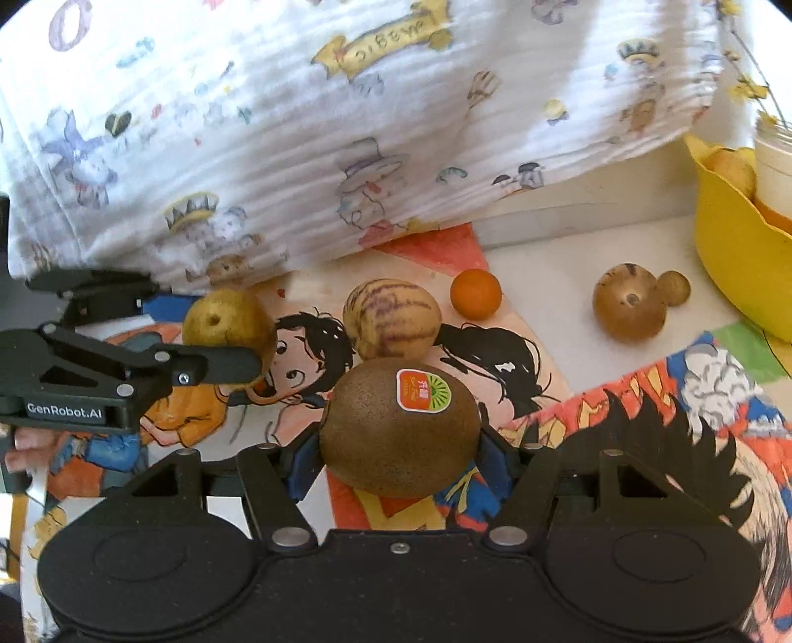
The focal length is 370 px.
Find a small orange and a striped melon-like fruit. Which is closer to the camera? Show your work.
Small orange: at (475, 293), depth ~ 22.5 cm
Striped melon-like fruit: at (391, 319), depth ~ 19.0 cm
Depths: 19.0 < 22.5
Answer: striped melon-like fruit
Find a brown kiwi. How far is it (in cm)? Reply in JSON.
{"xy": [399, 428], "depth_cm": 11.6}
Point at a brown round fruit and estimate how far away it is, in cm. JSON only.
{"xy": [629, 309], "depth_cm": 18.9}
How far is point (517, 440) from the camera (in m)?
0.18
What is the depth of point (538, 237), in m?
0.28
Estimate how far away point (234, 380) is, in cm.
16.5
